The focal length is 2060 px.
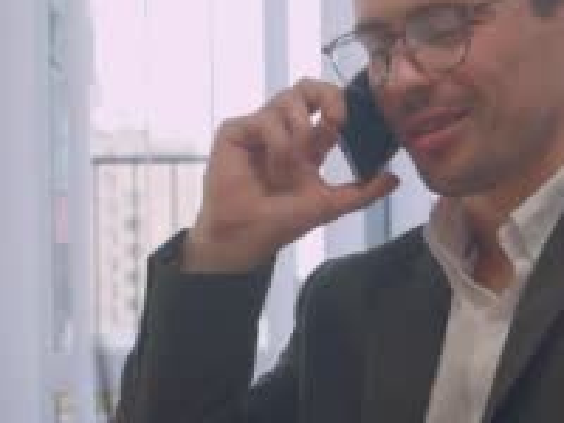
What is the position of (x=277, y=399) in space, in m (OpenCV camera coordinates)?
(0.00, 0.17, 1.86)

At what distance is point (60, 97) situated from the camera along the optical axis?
319 centimetres

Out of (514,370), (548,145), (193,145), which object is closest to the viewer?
(514,370)

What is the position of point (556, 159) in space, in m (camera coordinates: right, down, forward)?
(0.25, -0.05, 1.86)

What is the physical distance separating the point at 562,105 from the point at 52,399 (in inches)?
60.7

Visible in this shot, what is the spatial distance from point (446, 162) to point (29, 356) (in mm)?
1515

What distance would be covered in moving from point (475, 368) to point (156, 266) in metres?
0.29

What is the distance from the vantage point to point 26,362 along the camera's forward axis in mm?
3223

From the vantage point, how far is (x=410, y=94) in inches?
72.3

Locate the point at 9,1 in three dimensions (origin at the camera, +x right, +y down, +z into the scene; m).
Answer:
(-0.43, -0.33, 3.23)

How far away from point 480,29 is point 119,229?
4.69 ft

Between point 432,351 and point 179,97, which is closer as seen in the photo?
point 432,351

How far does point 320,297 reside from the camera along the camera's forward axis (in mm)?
1857

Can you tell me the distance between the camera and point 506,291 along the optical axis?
1.79m

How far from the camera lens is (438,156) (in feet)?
6.03

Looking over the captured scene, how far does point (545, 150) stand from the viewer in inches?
73.0

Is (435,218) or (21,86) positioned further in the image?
(21,86)

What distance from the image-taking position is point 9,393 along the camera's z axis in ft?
10.5

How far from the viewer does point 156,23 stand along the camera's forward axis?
3176 mm

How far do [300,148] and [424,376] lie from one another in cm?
23

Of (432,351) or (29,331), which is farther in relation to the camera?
(29,331)

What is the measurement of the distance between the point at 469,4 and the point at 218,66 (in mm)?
1384

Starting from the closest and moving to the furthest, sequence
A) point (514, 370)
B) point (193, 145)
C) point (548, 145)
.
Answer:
1. point (514, 370)
2. point (548, 145)
3. point (193, 145)
